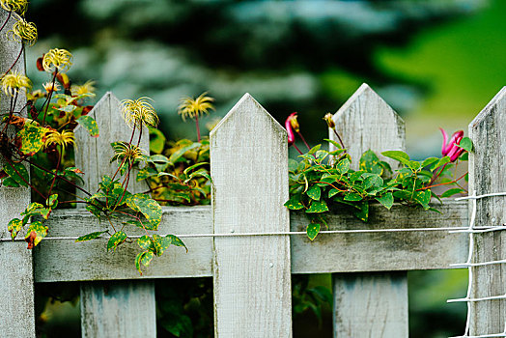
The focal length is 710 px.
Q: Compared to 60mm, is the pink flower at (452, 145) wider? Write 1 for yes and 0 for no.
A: 0
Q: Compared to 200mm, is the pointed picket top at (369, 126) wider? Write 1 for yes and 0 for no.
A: 0
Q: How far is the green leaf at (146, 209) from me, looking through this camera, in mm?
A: About 789mm
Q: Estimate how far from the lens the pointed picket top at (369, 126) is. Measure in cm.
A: About 86.9cm
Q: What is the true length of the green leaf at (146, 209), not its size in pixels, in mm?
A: About 43mm
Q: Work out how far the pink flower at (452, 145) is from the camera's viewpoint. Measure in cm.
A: About 84.8cm
